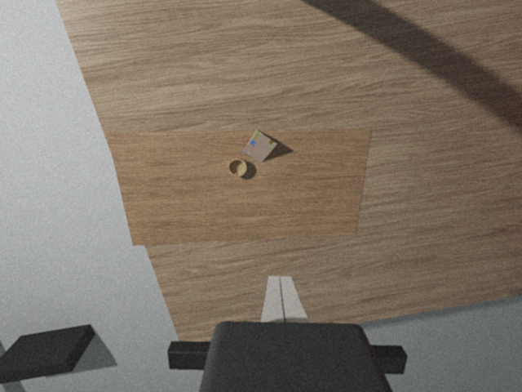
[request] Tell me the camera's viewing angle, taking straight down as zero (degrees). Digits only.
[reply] 21
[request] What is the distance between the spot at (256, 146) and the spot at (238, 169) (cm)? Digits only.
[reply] 6.0
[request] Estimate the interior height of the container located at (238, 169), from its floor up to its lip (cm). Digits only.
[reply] 1.2
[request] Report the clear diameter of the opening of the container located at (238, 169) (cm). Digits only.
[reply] 3.0
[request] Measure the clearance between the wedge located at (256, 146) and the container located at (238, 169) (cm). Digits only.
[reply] 1.5
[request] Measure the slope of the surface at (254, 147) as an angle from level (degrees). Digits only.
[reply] 30
